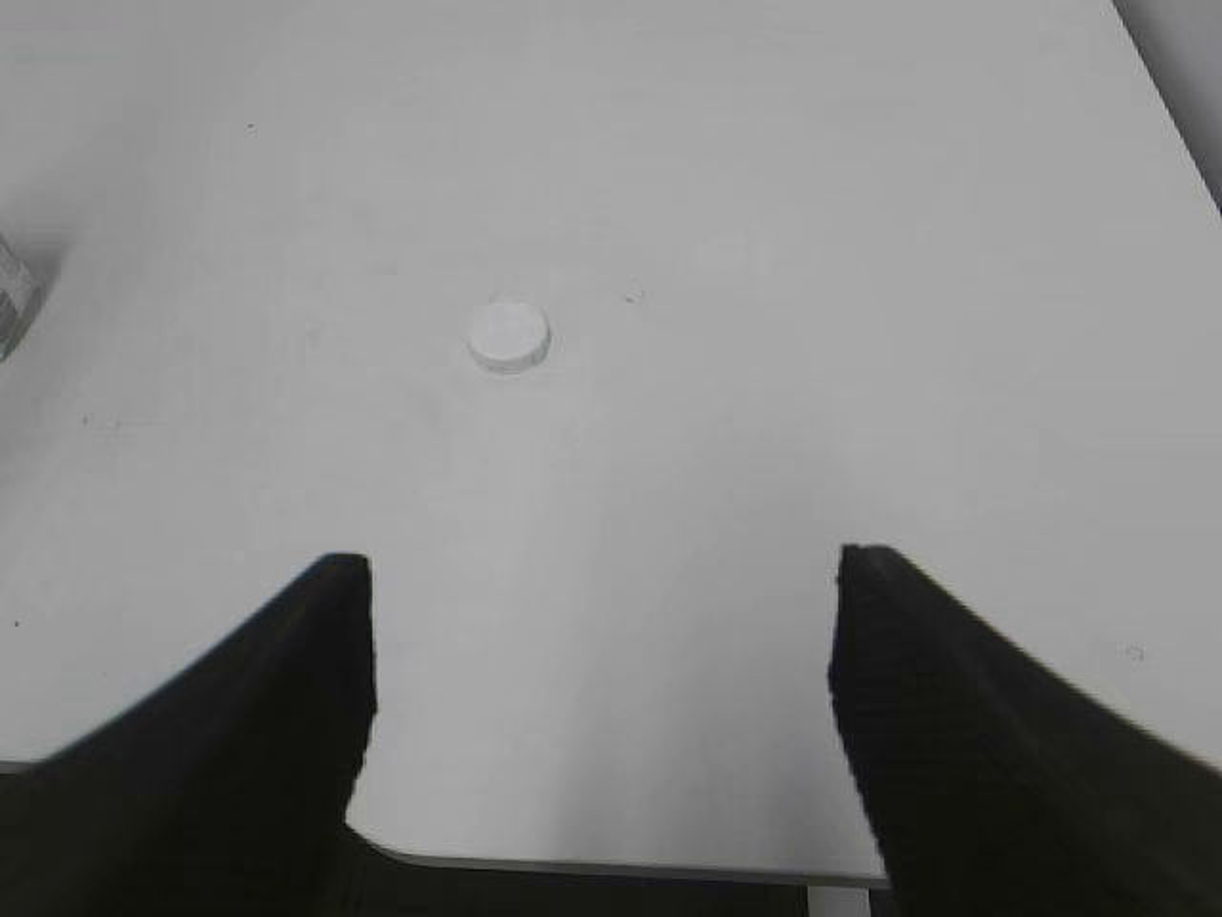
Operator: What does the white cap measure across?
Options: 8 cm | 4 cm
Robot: 4 cm
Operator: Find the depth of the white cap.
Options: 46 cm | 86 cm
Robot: 46 cm
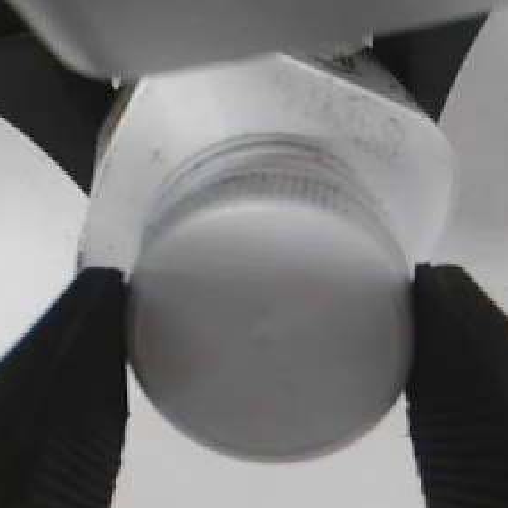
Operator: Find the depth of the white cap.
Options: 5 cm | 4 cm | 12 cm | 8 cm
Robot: 12 cm
